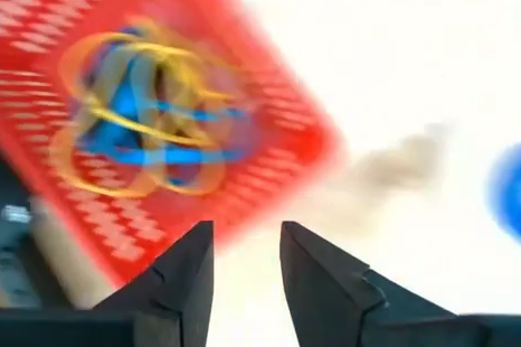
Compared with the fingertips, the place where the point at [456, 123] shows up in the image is higher.
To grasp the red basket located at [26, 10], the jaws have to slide left.
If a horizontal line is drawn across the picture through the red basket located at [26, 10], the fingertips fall below it.
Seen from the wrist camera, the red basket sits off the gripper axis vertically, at 3 inches up.
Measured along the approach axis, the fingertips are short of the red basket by 4 inches.
